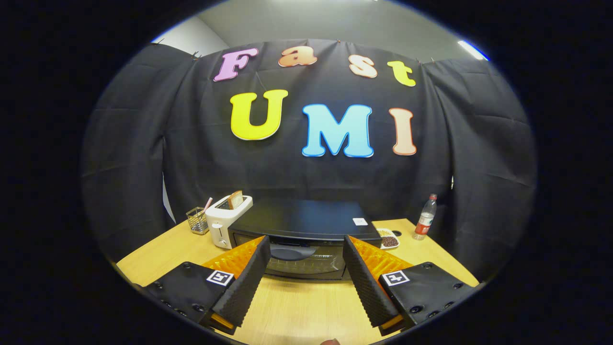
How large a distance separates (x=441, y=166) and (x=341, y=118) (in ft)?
2.192

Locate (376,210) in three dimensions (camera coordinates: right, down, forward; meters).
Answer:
(0.363, 0.227, 0.785)

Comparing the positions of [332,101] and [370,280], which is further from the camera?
[332,101]

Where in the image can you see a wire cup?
(197, 220)

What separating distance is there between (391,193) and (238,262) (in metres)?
0.851

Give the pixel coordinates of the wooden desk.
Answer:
[297, 306]

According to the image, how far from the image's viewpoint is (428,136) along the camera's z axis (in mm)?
687

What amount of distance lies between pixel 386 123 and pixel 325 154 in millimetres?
396

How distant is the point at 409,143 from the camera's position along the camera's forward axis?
0.734m

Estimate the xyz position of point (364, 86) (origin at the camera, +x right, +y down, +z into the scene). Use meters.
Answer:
(0.302, -0.578, 0.694)

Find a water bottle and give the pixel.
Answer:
(425, 218)

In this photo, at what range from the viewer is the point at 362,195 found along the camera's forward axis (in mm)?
771

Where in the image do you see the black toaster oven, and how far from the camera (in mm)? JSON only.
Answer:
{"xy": [306, 230], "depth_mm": 293}

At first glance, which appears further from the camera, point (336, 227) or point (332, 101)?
point (332, 101)

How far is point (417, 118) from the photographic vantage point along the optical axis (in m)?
0.710

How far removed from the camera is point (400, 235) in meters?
0.504

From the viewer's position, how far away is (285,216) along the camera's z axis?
0.358 m

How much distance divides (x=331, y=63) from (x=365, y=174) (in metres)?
0.776

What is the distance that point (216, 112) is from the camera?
68.4 centimetres

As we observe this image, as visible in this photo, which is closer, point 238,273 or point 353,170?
point 238,273

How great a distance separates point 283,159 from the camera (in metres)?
0.739

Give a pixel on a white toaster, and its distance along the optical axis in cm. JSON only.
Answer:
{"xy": [225, 220], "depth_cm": 36.2}
